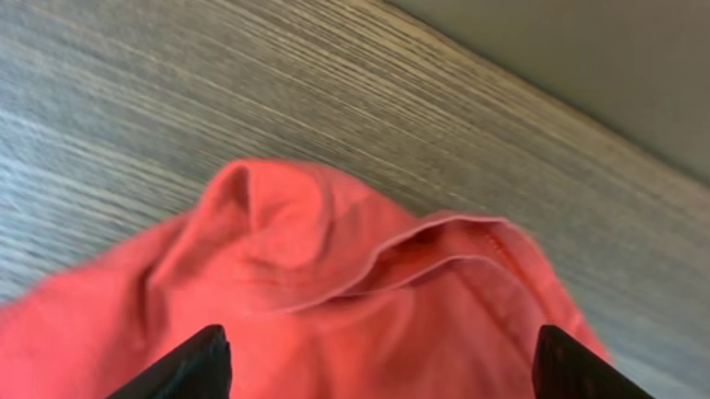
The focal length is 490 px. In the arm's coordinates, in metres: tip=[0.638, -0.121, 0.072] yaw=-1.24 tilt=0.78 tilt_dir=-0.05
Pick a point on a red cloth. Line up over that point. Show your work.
Red cloth: pixel (380, 306)
Going straight down, the gripper lands at: (308, 332)
Offset right in the image ≈ 0.024 m
Offset up in the image ≈ 0.008 m
Image right, in the arm's axes = (cos(yaw), sin(yaw)) = (cos(-1.24), sin(-1.24)) = (0.325, -0.946)
Image up, in the arm's axes = (-sin(yaw), cos(yaw)) = (0.946, 0.325)
Move = offset right · image right + offset up · image up = 0.024 · (0.325, -0.946) + 0.008 · (0.946, 0.325) = (0.015, -0.020) m
Goal = tip + move = (0.638, -0.121) + (0.015, -0.020) = (0.653, -0.141) m
Length of the move = √(0.015² + (-0.020)²) = 0.025 m
Lined up to begin with (within 0.02 m)? 0.025 ≥ 0.02, so no
